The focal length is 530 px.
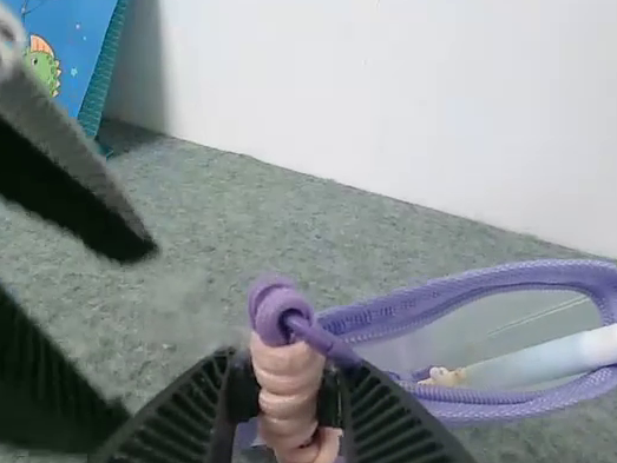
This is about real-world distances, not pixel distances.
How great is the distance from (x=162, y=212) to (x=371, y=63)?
0.244m

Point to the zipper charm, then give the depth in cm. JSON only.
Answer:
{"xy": [280, 315], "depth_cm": 11.4}

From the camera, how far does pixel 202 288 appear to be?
427mm

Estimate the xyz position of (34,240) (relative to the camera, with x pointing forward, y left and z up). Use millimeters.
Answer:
(468, 235, -8)

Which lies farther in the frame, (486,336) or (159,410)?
(486,336)

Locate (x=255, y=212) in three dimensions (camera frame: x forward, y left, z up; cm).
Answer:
(52.2, 5.2, 1.8)

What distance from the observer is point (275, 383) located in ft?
0.382

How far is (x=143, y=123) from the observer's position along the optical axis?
664mm

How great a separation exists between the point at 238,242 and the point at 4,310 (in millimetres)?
372

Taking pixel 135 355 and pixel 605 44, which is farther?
pixel 605 44

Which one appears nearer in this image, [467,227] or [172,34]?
[467,227]

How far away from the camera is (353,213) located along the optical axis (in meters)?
0.529

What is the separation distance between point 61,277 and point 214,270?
0.118m

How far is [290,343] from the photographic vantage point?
0.384 ft

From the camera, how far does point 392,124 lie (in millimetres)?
525

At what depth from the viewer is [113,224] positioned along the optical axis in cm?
14.6

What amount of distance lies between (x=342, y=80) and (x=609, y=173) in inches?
10.15

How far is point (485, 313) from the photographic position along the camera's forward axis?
0.417 meters
